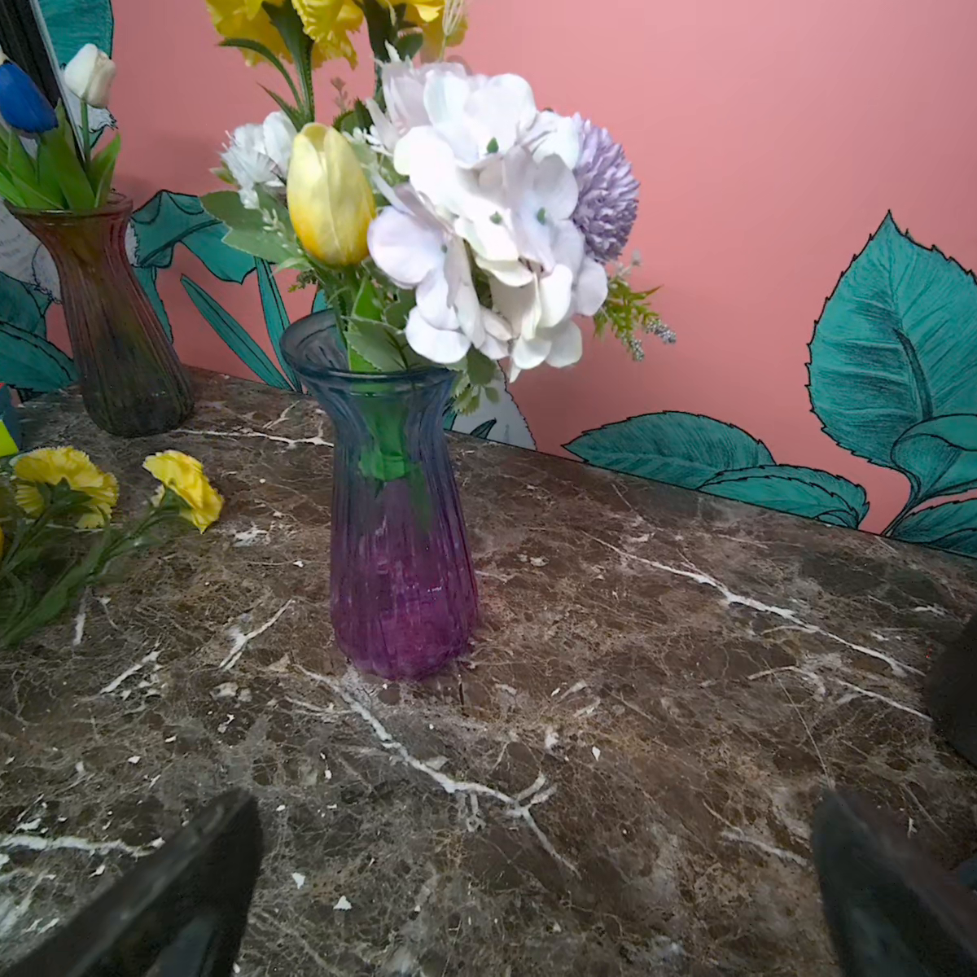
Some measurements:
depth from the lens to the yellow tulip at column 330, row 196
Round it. 20 cm
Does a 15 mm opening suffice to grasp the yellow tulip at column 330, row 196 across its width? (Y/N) N
